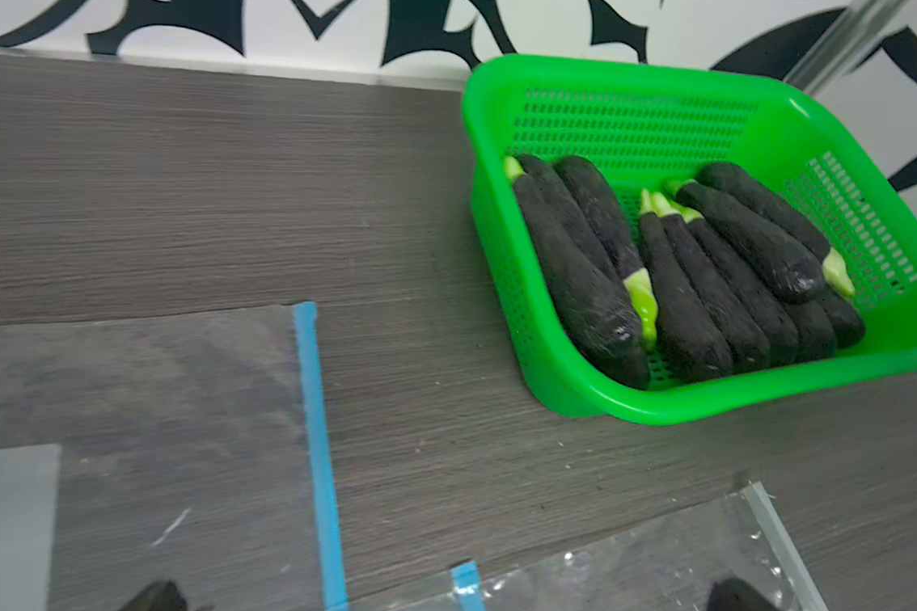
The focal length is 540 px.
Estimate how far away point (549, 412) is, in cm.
37.7
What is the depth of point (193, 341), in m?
0.327
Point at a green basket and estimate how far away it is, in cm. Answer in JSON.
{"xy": [650, 123], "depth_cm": 46.6}
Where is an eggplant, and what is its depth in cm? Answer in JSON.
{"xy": [785, 264], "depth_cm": 41.6}
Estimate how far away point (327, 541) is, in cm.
29.3
